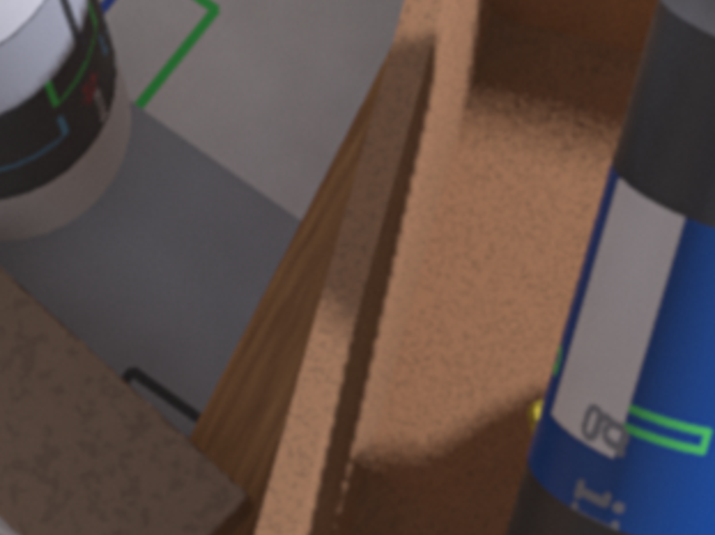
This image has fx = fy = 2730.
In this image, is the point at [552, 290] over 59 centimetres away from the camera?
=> Yes.
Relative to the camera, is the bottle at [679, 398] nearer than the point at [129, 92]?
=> Yes.
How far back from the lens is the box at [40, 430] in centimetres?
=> 78.1
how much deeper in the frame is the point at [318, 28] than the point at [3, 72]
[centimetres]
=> 14.2
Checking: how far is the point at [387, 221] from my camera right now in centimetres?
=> 65.5
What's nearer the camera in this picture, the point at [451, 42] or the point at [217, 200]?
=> point at [451, 42]
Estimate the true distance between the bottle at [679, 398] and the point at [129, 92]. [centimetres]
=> 28.3
